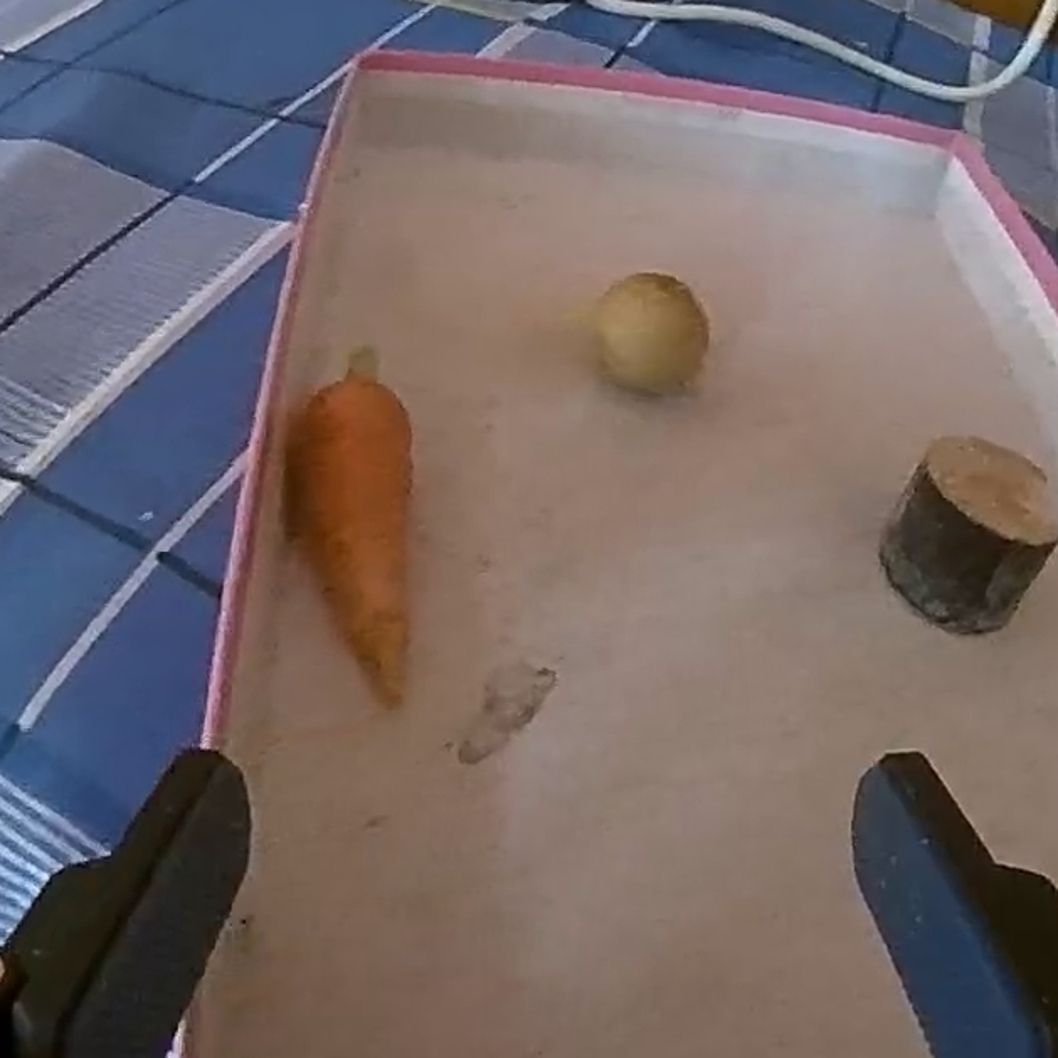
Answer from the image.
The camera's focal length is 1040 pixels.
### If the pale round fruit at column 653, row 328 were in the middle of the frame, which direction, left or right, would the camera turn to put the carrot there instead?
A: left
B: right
A

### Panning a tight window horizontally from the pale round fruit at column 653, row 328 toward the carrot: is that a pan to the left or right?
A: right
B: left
B

